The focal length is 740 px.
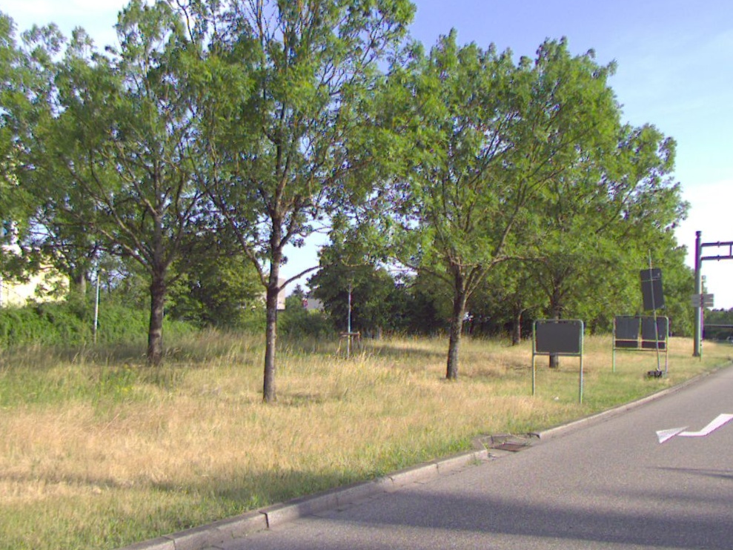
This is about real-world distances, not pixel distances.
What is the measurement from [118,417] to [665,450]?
751 centimetres

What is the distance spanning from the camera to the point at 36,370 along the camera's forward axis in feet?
49.6

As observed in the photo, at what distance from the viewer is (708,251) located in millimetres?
47884

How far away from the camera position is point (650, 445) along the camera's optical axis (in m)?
10.3

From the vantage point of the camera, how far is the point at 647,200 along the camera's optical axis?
26.3 m

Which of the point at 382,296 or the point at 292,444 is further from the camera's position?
the point at 382,296

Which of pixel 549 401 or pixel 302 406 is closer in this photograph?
pixel 302 406

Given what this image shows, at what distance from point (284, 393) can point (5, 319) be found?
18.4m

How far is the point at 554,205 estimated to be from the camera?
29875 millimetres

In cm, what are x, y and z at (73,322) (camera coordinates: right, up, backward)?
(-1321, -202, -3175)

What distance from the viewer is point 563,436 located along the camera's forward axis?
436 inches

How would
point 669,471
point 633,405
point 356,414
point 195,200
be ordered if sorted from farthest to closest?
point 195,200
point 633,405
point 356,414
point 669,471

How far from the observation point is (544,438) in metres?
11.0

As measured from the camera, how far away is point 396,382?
17.7 m

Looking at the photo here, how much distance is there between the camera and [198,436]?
9.49 meters

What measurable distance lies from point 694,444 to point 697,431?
1726 mm

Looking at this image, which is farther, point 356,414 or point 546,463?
point 356,414

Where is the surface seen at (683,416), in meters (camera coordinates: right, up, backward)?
(5.56, -2.45, -13.85)

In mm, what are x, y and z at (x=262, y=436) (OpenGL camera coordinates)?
(-1332, -1992, -9228)

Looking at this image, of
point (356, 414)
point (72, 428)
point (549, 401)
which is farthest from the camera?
point (549, 401)

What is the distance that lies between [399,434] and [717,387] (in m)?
14.2

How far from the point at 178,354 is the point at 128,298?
46.1 ft

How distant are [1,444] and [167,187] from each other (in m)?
12.7
